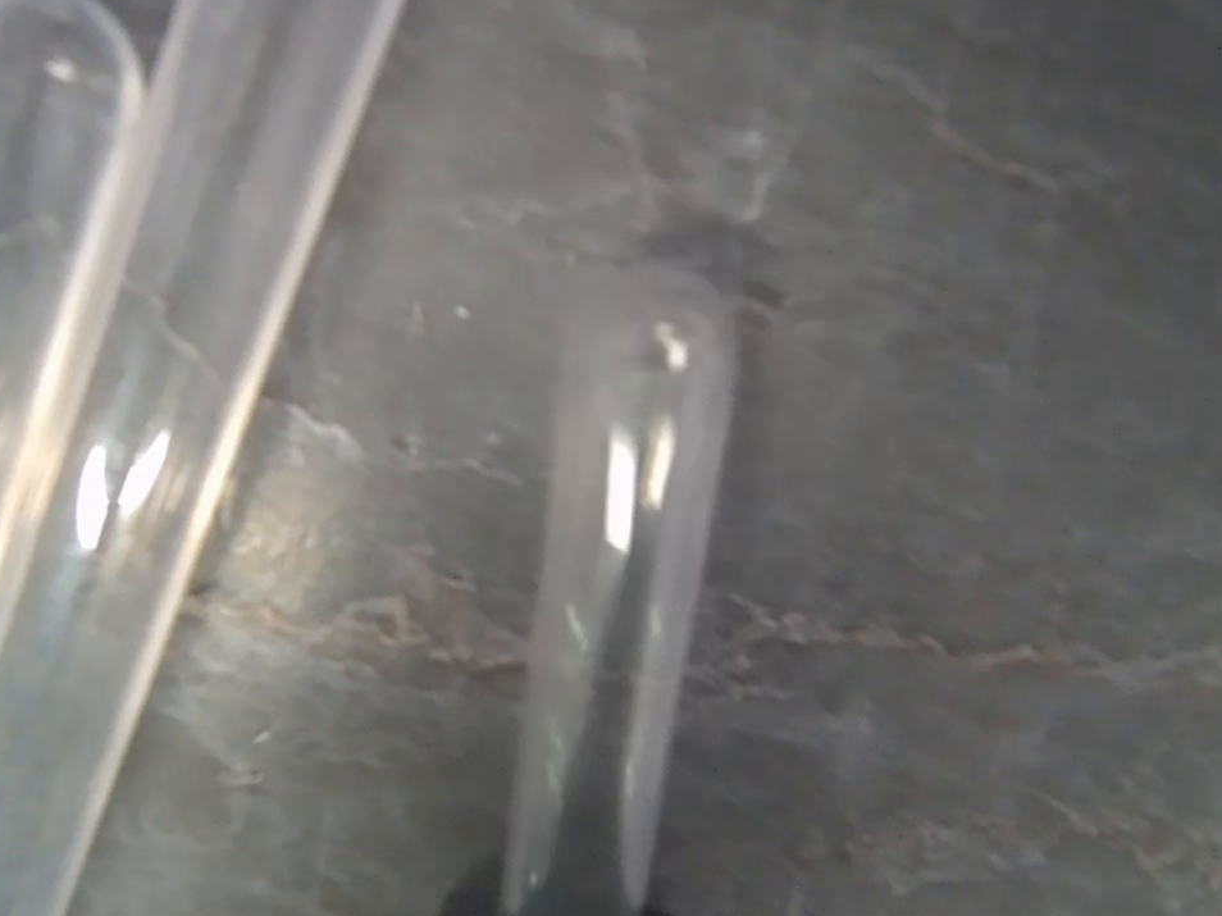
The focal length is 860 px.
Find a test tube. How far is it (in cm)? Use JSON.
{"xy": [644, 399], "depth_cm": 7.7}
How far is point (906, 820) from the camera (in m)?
0.091
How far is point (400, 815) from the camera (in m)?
0.090
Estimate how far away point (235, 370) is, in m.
0.076
